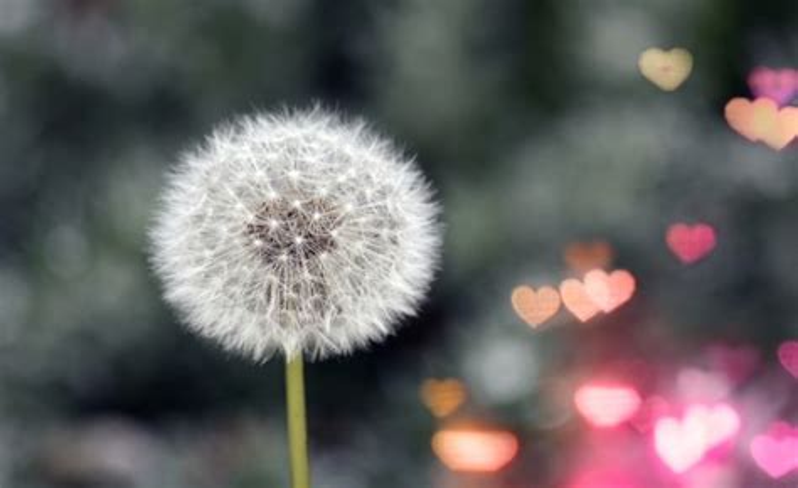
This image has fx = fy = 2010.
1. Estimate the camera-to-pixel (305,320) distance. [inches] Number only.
13.6
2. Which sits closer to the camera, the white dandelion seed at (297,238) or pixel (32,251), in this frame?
white dandelion seed at (297,238)
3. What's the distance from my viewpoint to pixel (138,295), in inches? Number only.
17.5
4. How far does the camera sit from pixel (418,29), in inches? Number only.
17.3
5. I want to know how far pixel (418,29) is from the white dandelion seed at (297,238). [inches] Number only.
4.4
